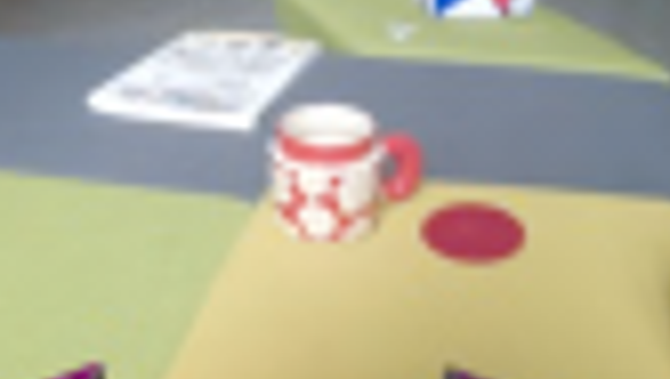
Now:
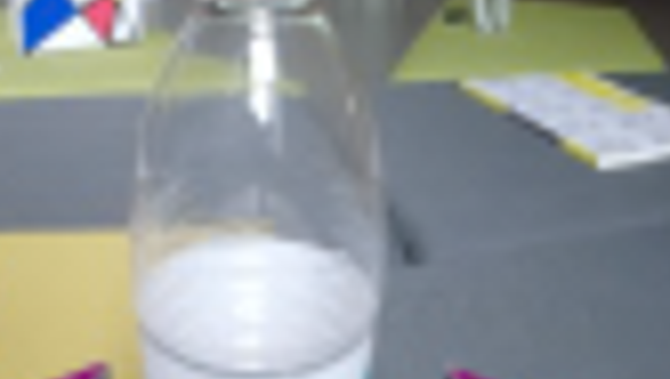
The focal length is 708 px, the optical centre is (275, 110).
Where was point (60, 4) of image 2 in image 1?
out of view
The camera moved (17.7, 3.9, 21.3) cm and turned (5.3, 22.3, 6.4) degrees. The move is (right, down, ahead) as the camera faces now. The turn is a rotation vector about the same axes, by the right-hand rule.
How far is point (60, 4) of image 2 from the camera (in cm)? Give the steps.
In image 1: out of view, so can't triangulate
Estimated depth ≈ 112.9 cm
